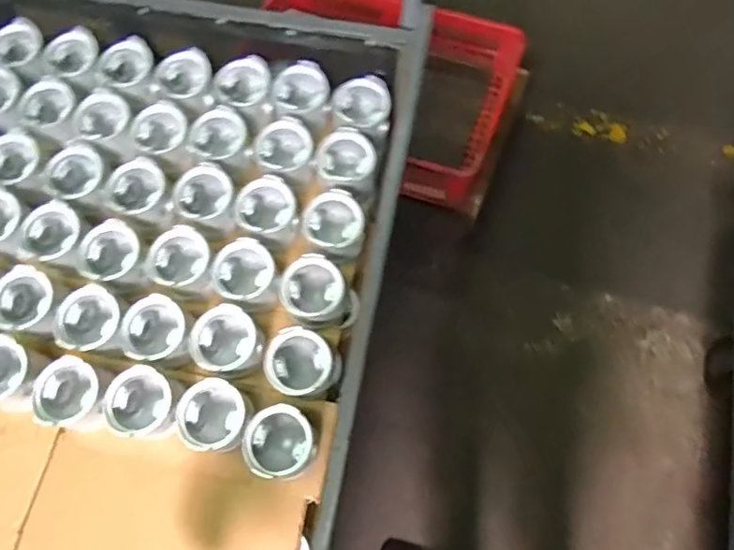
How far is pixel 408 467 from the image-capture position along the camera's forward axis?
3.873ft

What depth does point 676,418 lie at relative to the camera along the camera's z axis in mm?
1213

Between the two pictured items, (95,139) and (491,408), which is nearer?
(95,139)

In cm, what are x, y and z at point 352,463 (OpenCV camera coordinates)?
(-3.2, 41.5, 118.4)

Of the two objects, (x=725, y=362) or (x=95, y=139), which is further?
(x=725, y=362)

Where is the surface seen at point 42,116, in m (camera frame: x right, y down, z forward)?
(-0.518, -0.253, 0.855)

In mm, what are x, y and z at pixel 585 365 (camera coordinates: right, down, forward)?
(516, 214, 1276)

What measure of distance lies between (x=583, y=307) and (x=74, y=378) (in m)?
1.082

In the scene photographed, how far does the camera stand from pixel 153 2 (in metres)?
0.798

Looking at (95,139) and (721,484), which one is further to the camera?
(721,484)

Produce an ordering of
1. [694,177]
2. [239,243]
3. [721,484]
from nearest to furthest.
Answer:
[239,243] < [721,484] < [694,177]

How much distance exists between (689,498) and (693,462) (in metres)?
0.075

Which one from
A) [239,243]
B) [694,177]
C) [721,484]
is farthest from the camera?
[694,177]

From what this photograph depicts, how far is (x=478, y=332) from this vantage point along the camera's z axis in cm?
136.4

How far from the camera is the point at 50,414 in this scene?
27.05 inches

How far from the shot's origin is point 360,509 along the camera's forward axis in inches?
45.52

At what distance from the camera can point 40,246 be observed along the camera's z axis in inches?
30.92

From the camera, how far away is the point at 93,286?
718 mm

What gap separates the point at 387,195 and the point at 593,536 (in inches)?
37.53

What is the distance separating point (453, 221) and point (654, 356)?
0.569 m

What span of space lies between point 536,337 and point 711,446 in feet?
1.391

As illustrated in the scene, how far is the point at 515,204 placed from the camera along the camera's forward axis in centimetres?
136.1

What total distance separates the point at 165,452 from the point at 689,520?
1.084 metres
